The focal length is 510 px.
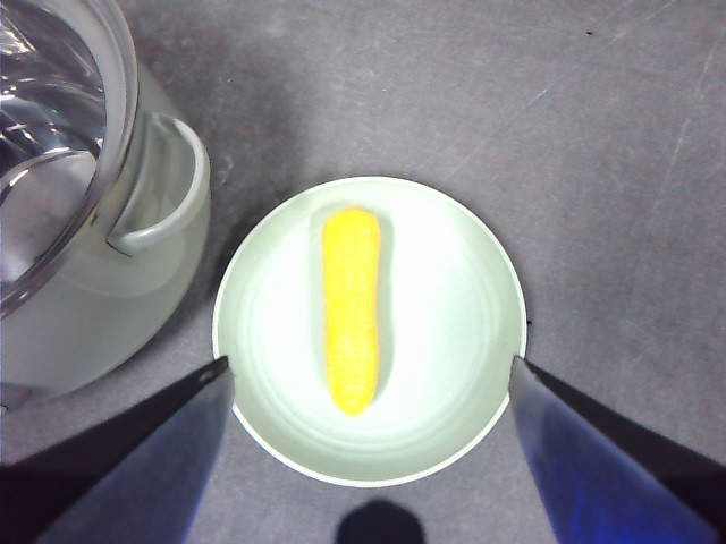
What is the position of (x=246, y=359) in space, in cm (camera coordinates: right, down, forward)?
(-8.3, 5.9, 33.8)

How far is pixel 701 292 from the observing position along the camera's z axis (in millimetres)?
350

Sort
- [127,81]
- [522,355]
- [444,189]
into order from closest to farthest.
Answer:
1. [127,81]
2. [522,355]
3. [444,189]

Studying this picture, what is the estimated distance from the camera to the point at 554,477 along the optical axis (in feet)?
0.352

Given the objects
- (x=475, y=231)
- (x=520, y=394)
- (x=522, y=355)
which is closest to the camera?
(x=520, y=394)

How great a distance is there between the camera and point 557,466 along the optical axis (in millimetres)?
106

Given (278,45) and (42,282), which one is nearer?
(42,282)

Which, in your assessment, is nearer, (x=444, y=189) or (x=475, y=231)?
(x=475, y=231)

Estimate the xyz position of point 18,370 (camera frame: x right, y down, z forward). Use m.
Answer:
(-0.178, 0.050, 0.258)

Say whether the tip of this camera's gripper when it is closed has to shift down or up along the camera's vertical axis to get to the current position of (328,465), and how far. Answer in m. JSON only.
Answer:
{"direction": "down", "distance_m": 0.093}

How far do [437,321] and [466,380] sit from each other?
43 mm

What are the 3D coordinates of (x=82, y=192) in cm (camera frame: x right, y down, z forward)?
(-21.1, -5.7, 37.4)

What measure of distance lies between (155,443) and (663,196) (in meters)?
0.384

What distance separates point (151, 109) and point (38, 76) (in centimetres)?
14.0

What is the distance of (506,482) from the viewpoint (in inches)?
12.67

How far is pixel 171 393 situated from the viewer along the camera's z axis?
104 mm

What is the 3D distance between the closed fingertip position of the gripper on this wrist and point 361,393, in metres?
0.183

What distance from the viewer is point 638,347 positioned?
0.341 meters

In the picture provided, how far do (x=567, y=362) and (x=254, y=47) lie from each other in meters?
0.346

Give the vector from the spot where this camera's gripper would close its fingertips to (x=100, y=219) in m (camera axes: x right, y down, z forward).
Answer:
(-0.126, -0.050, 0.105)

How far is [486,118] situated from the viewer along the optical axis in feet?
1.303

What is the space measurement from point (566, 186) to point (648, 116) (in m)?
0.088

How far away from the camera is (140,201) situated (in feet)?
0.845

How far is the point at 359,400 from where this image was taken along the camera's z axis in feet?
1.019

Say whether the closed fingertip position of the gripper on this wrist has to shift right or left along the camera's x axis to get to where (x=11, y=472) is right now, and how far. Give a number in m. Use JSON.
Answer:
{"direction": "left", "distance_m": 0.041}

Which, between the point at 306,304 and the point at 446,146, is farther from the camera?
the point at 446,146

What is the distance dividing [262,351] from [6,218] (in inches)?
8.42
